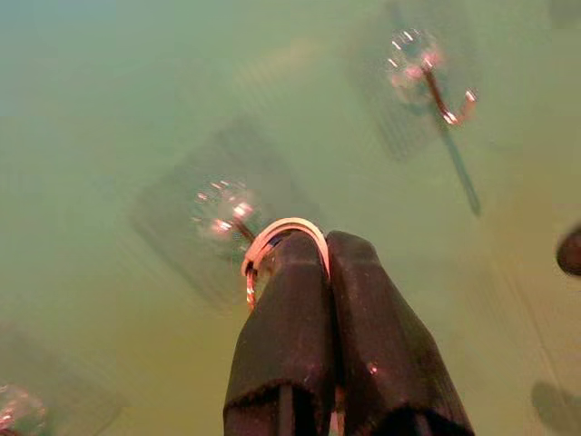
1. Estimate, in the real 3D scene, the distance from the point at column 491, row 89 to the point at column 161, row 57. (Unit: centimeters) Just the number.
12.9
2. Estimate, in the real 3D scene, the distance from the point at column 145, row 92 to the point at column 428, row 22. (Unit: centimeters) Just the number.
10.3
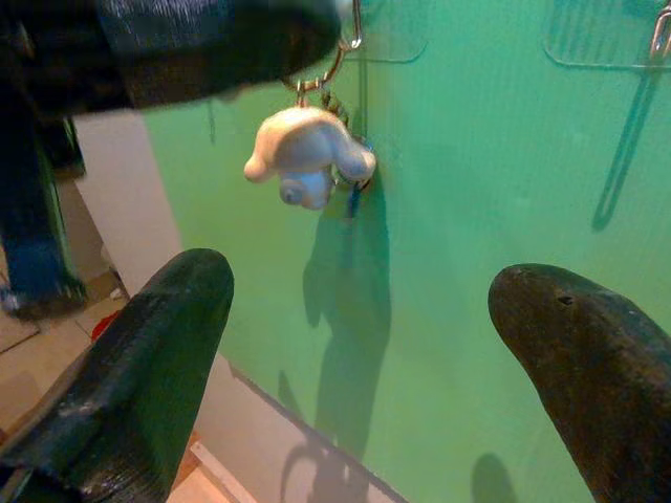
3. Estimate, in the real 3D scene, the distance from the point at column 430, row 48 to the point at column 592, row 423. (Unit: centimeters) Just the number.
11.5
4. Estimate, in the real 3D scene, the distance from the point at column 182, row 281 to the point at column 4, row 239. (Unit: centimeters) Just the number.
3.7
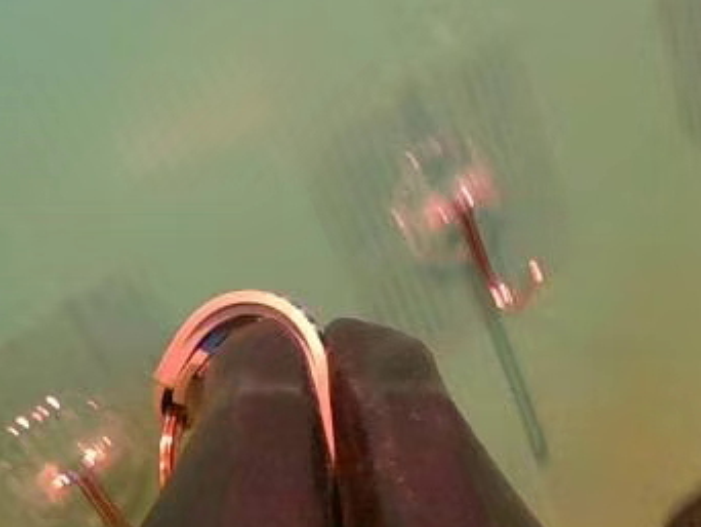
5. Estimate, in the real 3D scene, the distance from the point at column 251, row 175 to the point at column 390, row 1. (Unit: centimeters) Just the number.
4.2
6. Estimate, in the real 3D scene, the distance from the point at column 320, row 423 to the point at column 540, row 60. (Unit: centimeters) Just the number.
12.6
